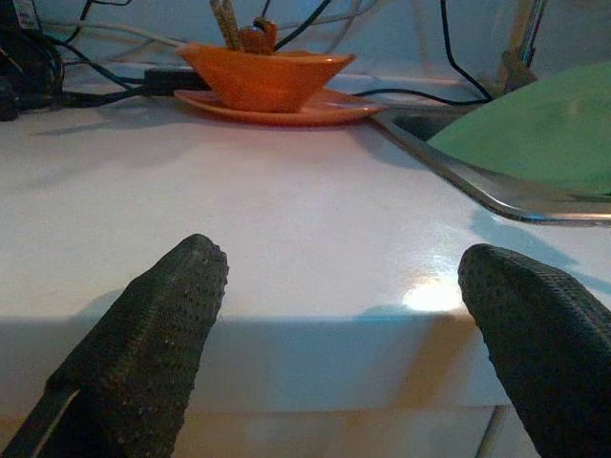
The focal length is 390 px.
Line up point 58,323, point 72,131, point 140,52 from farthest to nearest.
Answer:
point 140,52, point 72,131, point 58,323

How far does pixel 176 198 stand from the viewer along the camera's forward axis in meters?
0.199

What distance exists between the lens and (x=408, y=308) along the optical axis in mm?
128

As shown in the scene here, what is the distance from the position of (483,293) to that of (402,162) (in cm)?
21.1

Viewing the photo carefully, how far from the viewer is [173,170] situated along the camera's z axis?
0.241 m

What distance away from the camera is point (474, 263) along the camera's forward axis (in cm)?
9.6

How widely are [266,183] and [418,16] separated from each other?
0.483m

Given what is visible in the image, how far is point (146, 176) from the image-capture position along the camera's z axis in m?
0.228

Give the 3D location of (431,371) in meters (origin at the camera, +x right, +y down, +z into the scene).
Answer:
(0.043, 0.048, 0.133)

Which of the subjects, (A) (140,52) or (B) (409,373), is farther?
(A) (140,52)

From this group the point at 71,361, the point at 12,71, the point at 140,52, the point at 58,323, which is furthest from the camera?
the point at 140,52

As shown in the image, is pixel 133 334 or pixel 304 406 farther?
pixel 304 406

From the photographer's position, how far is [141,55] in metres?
0.548

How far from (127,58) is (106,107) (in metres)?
0.166

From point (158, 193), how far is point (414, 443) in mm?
177

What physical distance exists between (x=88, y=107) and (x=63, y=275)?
0.368 meters

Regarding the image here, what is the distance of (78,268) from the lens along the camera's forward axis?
139 mm

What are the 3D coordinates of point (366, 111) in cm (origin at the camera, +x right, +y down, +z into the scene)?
(6.2, -13.2, 41.0)

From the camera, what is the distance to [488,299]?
0.088m

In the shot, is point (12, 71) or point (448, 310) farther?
point (12, 71)

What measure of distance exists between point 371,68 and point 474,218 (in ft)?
1.529

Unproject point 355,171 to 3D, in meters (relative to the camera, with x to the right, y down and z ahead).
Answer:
(0.032, -0.042, 0.261)

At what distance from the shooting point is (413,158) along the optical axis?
298 mm
